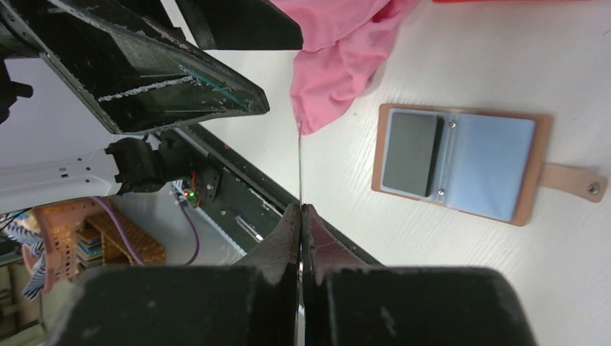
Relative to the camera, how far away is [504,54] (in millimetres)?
281

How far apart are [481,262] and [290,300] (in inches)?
13.21

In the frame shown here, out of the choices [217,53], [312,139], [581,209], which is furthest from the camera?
[217,53]

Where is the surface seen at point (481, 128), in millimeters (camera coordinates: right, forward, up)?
(172, 299, 44)

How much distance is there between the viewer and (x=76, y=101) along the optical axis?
687 millimetres

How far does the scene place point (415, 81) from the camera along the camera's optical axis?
1.092ft

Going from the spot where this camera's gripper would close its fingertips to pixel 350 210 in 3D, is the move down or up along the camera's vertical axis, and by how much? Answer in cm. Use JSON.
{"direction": "down", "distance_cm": 3.2}

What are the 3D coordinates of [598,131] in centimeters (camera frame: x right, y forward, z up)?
(24.1, 25.3, 3.5)

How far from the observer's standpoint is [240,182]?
0.528 m

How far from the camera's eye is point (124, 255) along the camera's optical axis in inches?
29.70

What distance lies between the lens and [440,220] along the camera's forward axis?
343 mm

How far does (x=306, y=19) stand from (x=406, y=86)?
14.7cm

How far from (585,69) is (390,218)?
0.225 meters

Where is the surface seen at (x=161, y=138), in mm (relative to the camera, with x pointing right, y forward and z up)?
(-286, 621, 71)

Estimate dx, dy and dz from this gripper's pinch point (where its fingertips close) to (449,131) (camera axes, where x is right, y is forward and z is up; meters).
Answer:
(0.151, 0.167, 0.060)

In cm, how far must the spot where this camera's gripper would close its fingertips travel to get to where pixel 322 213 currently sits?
29.4

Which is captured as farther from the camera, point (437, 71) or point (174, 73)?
point (437, 71)

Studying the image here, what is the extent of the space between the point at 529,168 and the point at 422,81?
5.15 inches

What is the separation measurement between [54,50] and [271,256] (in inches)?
4.92

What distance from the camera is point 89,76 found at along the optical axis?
0.139 meters

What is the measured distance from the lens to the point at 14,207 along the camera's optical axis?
39.4 cm

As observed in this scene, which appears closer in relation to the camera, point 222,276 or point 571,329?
point 222,276

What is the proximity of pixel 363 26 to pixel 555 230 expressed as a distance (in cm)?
26.6

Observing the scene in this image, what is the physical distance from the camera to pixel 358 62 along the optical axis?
35.2 centimetres

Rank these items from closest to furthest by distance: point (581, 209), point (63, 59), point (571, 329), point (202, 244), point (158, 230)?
1. point (63, 59)
2. point (581, 209)
3. point (571, 329)
4. point (202, 244)
5. point (158, 230)

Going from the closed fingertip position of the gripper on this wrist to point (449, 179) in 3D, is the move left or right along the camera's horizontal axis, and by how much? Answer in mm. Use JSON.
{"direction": "right", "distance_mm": 155}

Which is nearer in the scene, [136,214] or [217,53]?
[217,53]
